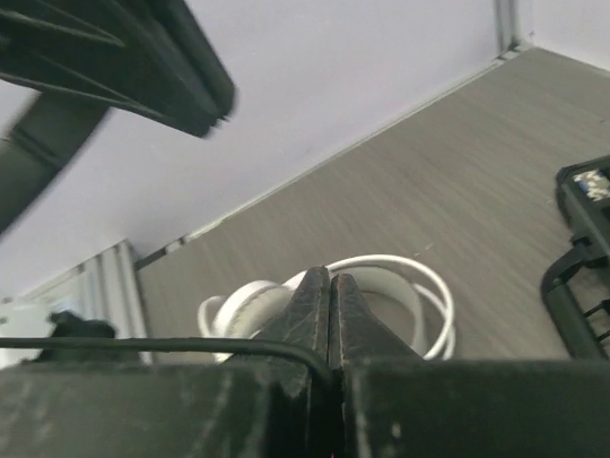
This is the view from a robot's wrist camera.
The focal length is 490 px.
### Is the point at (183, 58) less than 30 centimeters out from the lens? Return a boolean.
true

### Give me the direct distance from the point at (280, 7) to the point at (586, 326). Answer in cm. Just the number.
54.7

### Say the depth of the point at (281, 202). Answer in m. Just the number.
0.708

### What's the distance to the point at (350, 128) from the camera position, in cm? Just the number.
82.5

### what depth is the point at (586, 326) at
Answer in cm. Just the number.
39.8

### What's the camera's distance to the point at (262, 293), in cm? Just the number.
45.9

